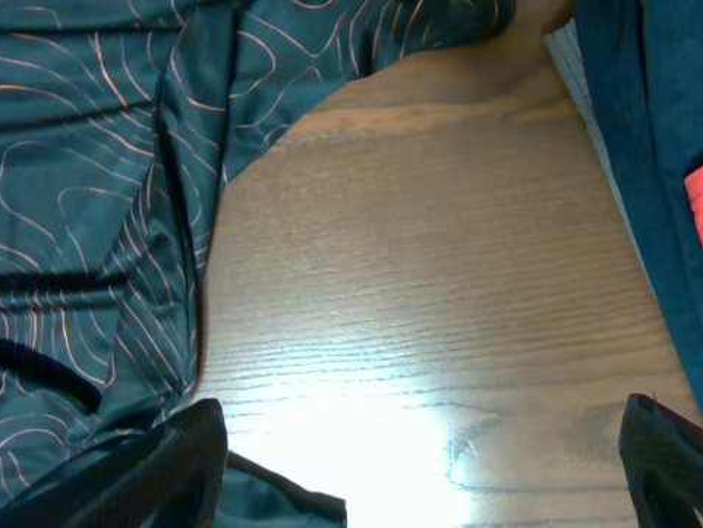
Q: The gripper tips — how far from the patterned cloth at pixel (128, 96) in cm? Roughly is fine.
A: 29cm.
